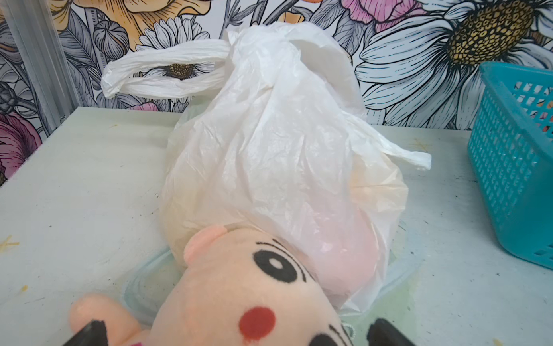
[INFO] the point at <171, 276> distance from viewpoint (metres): 0.201
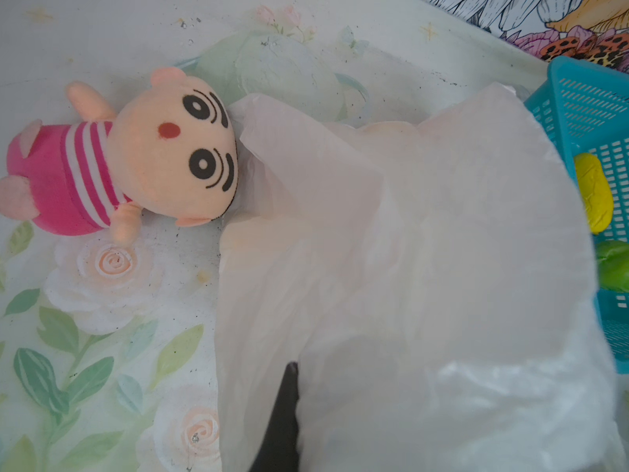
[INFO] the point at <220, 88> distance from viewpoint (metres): 0.310
